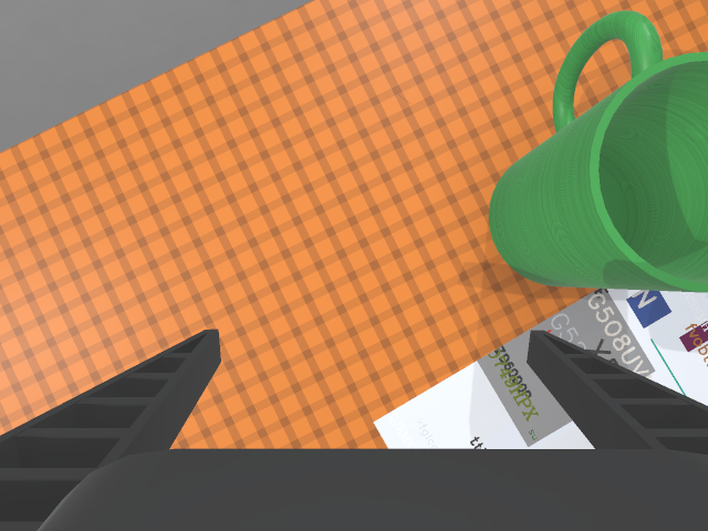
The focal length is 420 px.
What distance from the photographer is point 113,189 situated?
0.800ft

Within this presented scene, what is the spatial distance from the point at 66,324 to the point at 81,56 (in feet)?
2.055

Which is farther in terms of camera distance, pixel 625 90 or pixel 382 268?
pixel 382 268

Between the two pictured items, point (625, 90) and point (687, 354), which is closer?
point (625, 90)

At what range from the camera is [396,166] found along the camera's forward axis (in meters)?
0.244

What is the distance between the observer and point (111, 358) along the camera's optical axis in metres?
0.241

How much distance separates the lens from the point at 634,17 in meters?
0.159

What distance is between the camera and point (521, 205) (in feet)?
0.642

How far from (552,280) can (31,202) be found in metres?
0.290

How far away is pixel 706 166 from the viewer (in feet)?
0.598

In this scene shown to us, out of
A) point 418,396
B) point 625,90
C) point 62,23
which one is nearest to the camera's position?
point 625,90

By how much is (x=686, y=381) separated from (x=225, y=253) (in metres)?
0.272

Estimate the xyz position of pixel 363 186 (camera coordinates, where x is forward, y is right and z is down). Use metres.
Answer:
(0.244, 0.005, -0.045)

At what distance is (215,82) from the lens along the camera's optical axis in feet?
0.806

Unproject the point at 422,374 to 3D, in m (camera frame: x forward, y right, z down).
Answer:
(0.241, 0.039, 0.062)

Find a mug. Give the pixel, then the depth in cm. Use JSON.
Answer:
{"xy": [635, 172], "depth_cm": 22.2}

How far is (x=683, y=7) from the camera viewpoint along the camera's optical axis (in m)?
0.247

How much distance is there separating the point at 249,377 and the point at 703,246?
0.227 m
